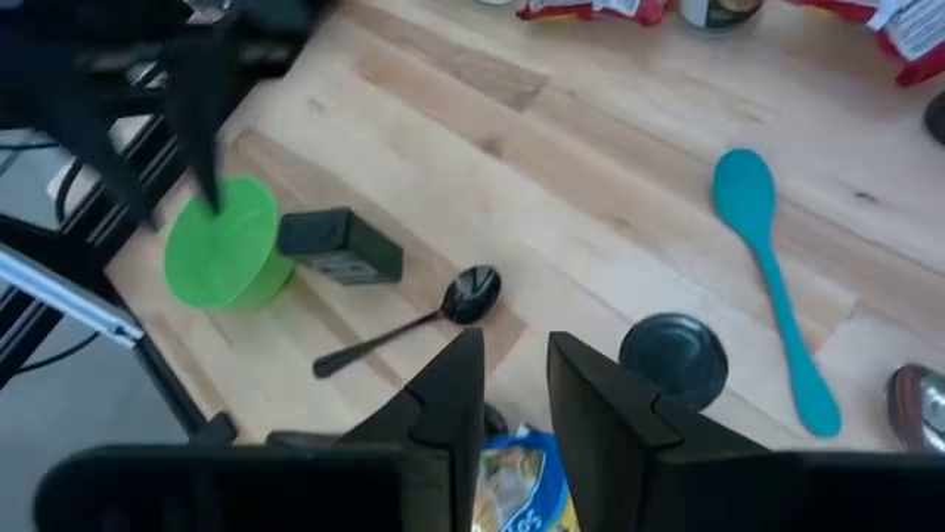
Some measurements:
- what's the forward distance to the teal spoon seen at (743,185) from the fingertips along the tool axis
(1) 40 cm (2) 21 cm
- (2) 21 cm
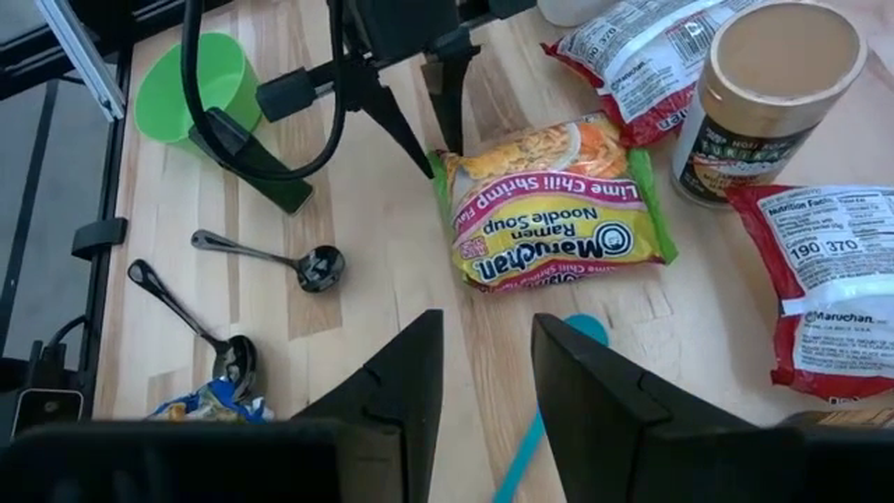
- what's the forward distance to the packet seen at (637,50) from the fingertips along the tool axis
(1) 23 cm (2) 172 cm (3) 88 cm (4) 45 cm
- (1) 23 cm
